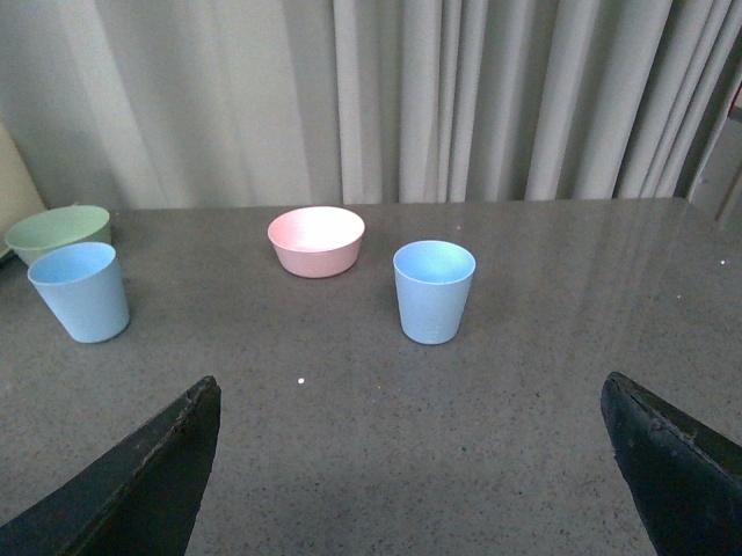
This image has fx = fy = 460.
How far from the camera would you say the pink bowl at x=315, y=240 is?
around 62.9 cm
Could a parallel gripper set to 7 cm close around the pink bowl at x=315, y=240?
no
